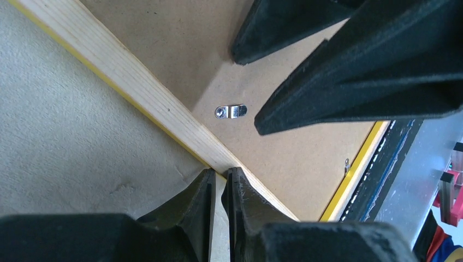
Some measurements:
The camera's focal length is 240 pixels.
Give the lateral move that would center the gripper on the small metal clip @ (227, 111). Use a full sentence.
Relative to the jaws, the side-to-side position of the small metal clip @ (227, 111) is 0.3 cm to the right.
By how much should the gripper move forward to bring its tips level with the small metal clip @ (227, 111)? Use a full sentence.
Only counting the approach direction, the small metal clip @ (227, 111) is forward of the fingertip plane by 2.7 cm.
